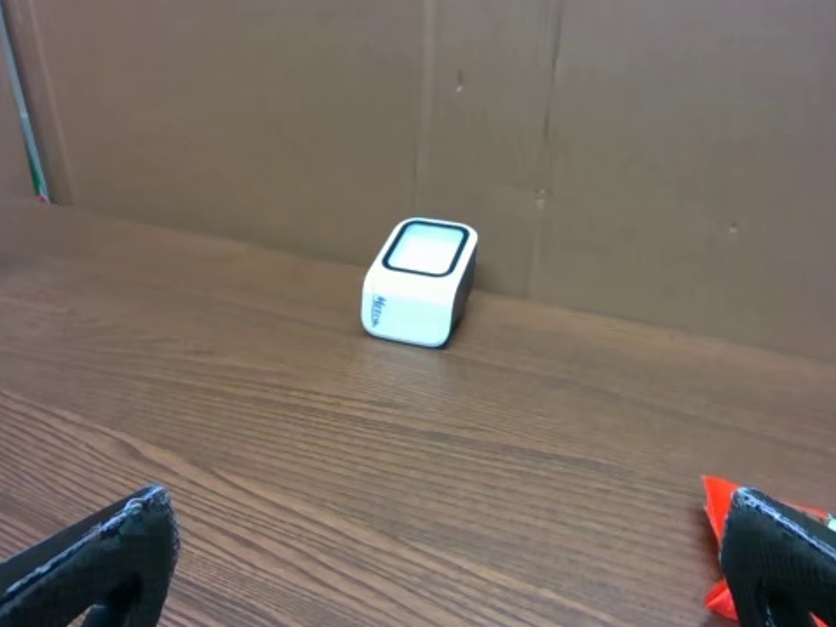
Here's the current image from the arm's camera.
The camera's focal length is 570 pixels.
Ignoring sideways offset, the white barcode scanner is ahead of the fingertips along the gripper's pointing direction by 41.6 cm.
In this image, the white barcode scanner sits on the gripper's left.
